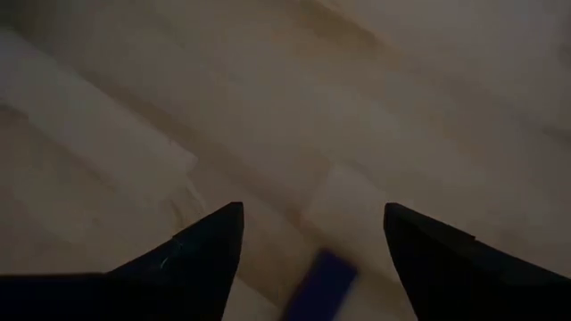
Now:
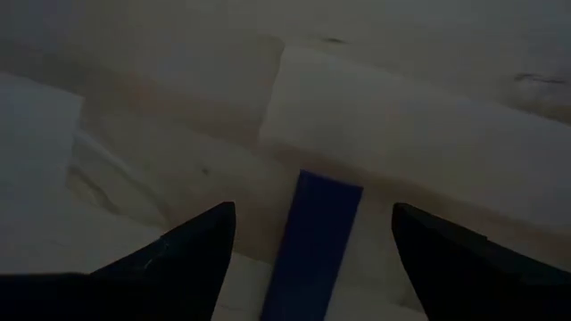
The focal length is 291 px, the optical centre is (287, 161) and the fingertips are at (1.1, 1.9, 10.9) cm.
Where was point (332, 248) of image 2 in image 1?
[326, 309]
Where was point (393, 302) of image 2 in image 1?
out of view
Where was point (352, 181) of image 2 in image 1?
[354, 265]
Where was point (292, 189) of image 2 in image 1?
[310, 258]
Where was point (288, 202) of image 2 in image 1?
[306, 267]
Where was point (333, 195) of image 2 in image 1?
[337, 271]
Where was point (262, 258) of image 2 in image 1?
[275, 302]
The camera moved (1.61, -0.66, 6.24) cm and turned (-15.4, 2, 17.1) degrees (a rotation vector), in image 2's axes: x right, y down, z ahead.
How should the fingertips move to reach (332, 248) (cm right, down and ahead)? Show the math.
Match in image 1: (326, 309)
Lens distortion: small
With the camera's turn undone = (326, 309) rotated by (15.4, -2, -17.1) degrees = (340, 207)
Disparity in y = 207 - 248 = -41 px
Pixels from centre = 207 - 161 = 46 px
Depth = (focal length * move down - pixels from centre * move ahead) / disparity = (291 * (-0.66) - 46 * 6.24) / (-41) = (-192.06 - 287.04) / (-41) = -479.1 / (-41) = 11.7 cm
Right of the camera = (x - centre x) * depth / focal length = (332 - 287) * 11.7 / 291 = 1.8 cm
Down from the camera = (y - centre y) * depth / focal length = (248 - 161) * 11.7 / 291 = 3.5 cm
Offset = (right, down, depth) - fingertips = (1.8, 3.5, 11.7) - (1.1, 1.9, 10.9) = (0.7, 1.6, 0.8) cm
Between the fingers? no
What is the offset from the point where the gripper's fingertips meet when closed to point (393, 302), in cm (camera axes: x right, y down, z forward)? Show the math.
Match in image 1: out of view, so can't triangulate
Depth ≈ 12.3 cm
Right of the camera = (x - centre x) * depth / focal length = (393 - 287) * 12.3 / 291 = 4.5 cm
Down from the camera = (y - centre y) * depth / focal length = (302 - 161) * 12.3 / 291 = 6.0 cm
Offset = (right, down, depth) - fingertips = (4.5, 6.0, 12.3) - (1.1, 1.9, 10.9) = (3.4, 4.1, 1.4) cm
Between the fingers? no
